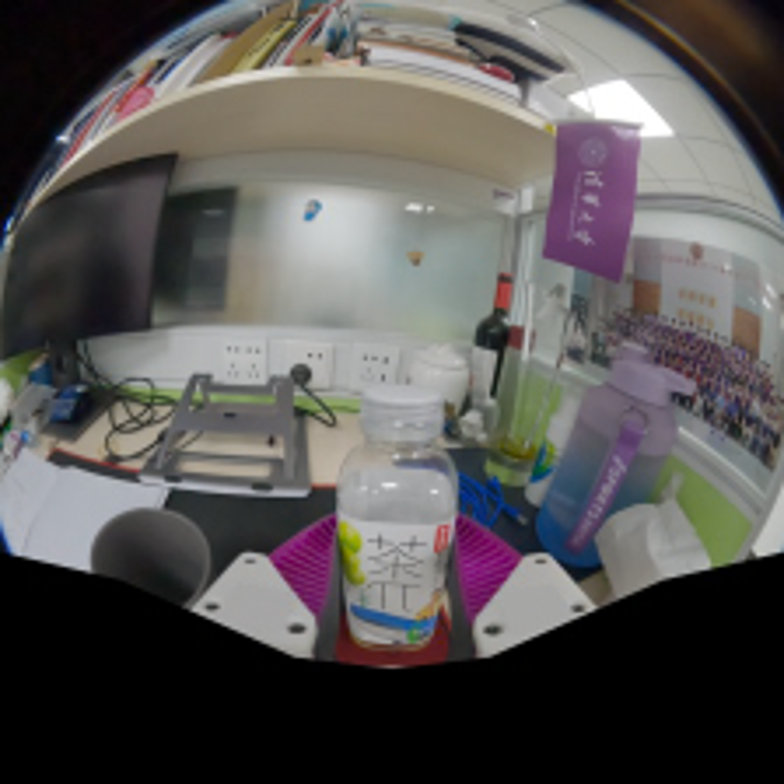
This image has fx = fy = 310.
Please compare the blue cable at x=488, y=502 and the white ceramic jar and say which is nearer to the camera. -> The closer one is the blue cable.
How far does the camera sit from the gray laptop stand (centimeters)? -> About 38.7 cm.
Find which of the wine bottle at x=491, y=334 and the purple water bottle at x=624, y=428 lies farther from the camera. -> My answer is the wine bottle.
